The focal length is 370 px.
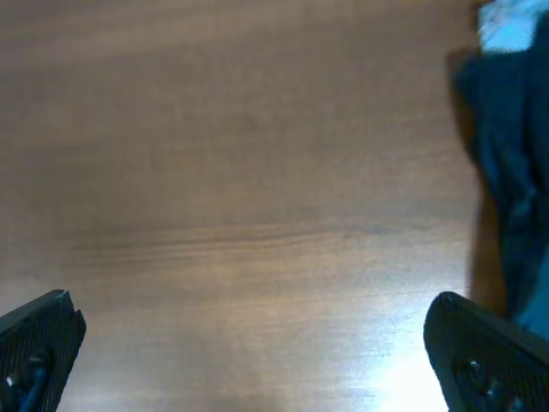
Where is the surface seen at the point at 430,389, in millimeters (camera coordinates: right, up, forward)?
(187, -221, 456)

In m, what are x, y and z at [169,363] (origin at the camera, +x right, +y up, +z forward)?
(-0.132, -0.198, 0.459)

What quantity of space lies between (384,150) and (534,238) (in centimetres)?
18.2

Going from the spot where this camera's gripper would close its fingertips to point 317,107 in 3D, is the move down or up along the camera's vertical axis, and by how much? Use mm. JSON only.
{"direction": "up", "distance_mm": 158}

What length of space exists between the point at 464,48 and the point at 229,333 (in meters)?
0.456

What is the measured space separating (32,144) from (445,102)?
529 millimetres

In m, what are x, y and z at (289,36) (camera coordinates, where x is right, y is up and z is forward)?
(0.019, 0.214, 0.468)

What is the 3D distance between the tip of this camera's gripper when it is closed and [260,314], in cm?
37.8

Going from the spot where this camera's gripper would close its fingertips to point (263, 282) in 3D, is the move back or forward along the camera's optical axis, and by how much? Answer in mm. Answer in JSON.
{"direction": "forward", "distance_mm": 366}

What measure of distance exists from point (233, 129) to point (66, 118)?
221 mm

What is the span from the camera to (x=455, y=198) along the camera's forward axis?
0.462 metres

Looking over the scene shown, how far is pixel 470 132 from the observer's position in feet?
1.521

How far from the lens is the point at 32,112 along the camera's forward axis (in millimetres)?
468

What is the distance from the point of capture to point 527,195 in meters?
0.405

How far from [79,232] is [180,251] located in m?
0.135

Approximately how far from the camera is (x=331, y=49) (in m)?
0.468

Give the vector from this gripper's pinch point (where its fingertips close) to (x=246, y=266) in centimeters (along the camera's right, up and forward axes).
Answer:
(-2.9, -4.0, 36.6)

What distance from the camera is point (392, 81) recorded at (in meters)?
0.466

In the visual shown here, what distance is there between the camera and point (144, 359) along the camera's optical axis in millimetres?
459

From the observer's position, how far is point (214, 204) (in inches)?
18.24

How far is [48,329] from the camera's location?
3.13 inches

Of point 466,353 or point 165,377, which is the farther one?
point 165,377

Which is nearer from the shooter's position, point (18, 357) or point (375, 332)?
point (18, 357)

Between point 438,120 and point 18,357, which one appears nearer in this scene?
point 18,357

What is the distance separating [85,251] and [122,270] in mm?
56
